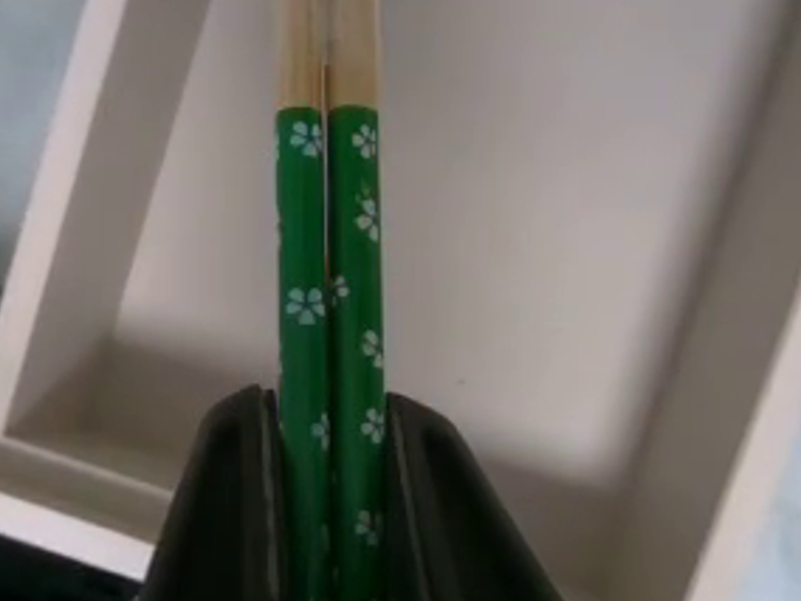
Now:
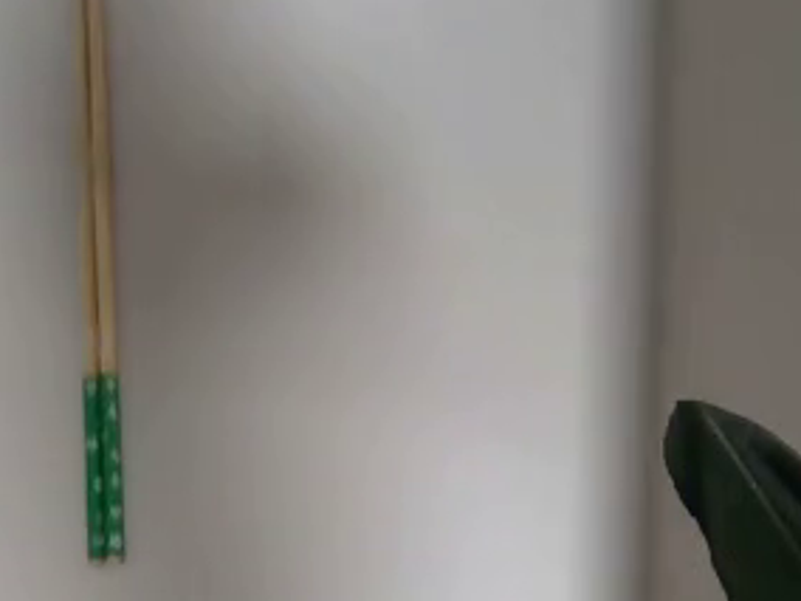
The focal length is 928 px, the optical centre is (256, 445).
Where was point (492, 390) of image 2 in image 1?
[607, 199]
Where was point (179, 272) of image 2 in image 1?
[415, 71]
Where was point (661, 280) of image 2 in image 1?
[745, 145]
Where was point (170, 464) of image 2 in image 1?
[378, 201]
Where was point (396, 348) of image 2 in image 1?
[550, 156]
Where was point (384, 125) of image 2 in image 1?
out of view
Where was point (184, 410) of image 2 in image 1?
[396, 167]
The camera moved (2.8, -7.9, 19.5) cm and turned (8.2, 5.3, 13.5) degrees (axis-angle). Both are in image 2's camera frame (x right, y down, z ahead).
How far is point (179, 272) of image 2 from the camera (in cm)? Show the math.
Match in image 1: (415, 71)
Lens distortion: small
With the camera's turn undone = (415, 71) rotated by (-8.2, -5.3, -13.5) degrees = (252, 204)
Shift in x = 252 - 179 = 73 px
Pixels from centre = 252 - 256 = -4 px
Depth = (focal length * move right - pixels from centre * move ahead) / shift = (928 * 2.8 - (-4) * 19.5) / 73 = (2598.4 - (-78)) / 73 = 2676.4 / 73 = 36.7 cm
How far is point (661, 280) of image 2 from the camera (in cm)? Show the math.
Match in image 1: (745, 145)
Lens distortion: small
With the camera's turn undone = (745, 145) rotated by (-8.2, -5.3, -13.5) degrees = (563, 207)
Shift in x = 563 - 661 = -98 px
Pixels from centre = 563 - 256 = 307 px
Depth = (focal length * move right - pixels from centre * move ahead) / shift = (928 * 2.8 - 307 * 19.5) / (-98) = (2598.4 - 5986.5) / (-98) = -3388.1 / (-98) = 34.6 cm
